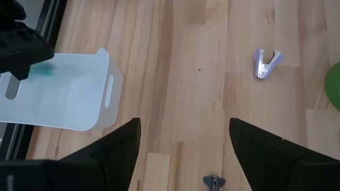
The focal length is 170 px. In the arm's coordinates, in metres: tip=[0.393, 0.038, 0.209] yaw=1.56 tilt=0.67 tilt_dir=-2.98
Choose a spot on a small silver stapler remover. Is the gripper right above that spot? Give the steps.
Small silver stapler remover: pixel (260, 70)
Where the gripper would land: (194, 142)
Gap right in the image ≈ 0.127 m
Gap up in the image ≈ 0.126 m
Image right, in the arm's axes = (cos(yaw), sin(yaw)) = (cos(1.56), sin(1.56)) = (0.011, 1.000)
Image up, in the arm's axes = (-sin(yaw), cos(yaw)) = (-1.000, 0.011)
Move = gap right · image right + gap up · image up = 0.127 · (0.011, 1.000) + 0.126 · (-1.000, 0.011) = (-0.125, 0.128) m
New position = tip + move = (0.393, 0.038) + (-0.125, 0.128) = (0.268, 0.166) m
Distance to move = √((-0.125)² + 0.128²) = 0.179 m
Lined up (within 0.02 m)? 0.179 ≥ 0.02, so no
